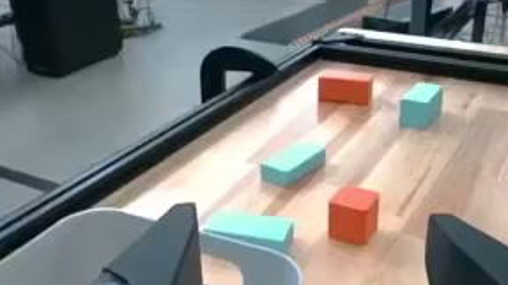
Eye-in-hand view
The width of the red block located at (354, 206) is 3.5 centimetres.
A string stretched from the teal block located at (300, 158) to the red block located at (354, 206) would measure 10.9 centimetres.
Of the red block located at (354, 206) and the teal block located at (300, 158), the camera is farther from the teal block.
